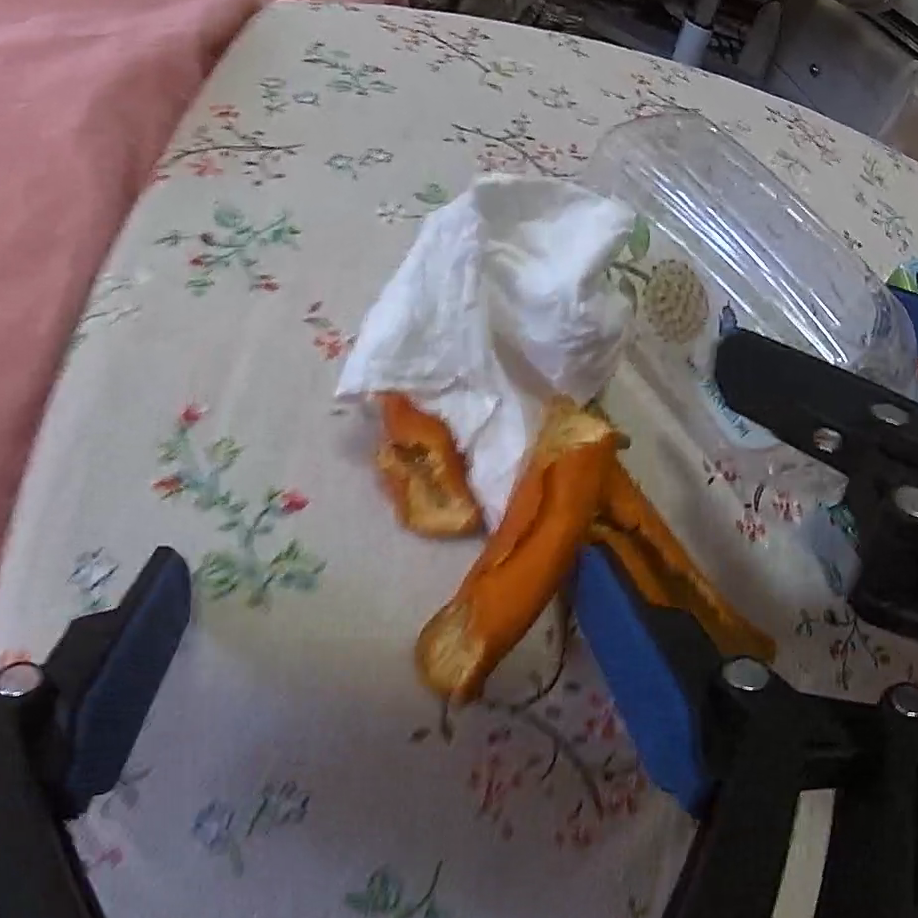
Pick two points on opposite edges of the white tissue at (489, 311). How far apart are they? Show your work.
Real size ≈ 5.0 cm
Edges: (411, 250), (595, 395)
Size in the image = √((595 - 411)² + (395 - 250)²) = 234 px
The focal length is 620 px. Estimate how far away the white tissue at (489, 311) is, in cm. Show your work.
Depth = focal length · real size / size in the image = 620 · 5.0 / 234 = 13.2 cm
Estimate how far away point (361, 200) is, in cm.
19.8
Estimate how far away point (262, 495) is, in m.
0.139
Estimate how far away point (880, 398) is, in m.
0.080
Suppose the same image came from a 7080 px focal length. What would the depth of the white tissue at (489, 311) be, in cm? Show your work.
Depth = focal length · real size / size in the image = 7080 · 5.0 / 234 = 151.3 cm
